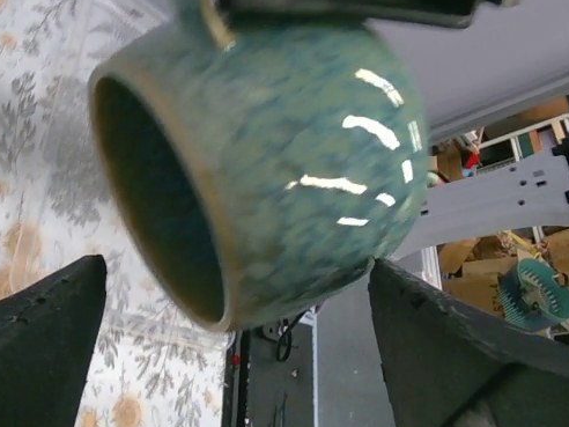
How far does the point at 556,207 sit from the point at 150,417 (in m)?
0.401

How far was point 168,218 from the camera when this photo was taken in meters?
0.179

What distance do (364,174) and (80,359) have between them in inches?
3.38

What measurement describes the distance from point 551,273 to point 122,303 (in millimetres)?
2730

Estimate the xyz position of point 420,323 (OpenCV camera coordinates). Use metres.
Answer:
(0.028, 0.023, 0.108)

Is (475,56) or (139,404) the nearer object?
(139,404)

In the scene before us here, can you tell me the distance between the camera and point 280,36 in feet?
0.400

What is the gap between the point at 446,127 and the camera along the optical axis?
87.0 centimetres

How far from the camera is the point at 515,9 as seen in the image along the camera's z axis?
0.679m

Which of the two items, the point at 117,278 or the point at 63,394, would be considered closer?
the point at 63,394

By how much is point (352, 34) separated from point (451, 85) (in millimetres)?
730

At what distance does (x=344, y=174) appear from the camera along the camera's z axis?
0.122 metres

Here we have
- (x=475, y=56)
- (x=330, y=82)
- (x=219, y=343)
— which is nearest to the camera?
(x=330, y=82)

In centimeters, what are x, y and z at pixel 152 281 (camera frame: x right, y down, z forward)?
(-13.2, 6.8, 48.6)

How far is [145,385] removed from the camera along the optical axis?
447 millimetres

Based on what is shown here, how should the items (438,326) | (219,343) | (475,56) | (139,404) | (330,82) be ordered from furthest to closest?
(475,56) → (219,343) → (139,404) → (330,82) → (438,326)

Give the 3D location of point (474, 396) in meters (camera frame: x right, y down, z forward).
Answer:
(0.031, 0.030, 0.085)

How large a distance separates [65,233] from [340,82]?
371 mm

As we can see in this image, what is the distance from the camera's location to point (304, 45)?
122 millimetres

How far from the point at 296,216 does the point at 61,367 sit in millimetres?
64

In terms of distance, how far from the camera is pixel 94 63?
0.505 meters

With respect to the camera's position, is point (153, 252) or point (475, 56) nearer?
point (153, 252)

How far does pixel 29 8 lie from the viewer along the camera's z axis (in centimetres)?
45.9
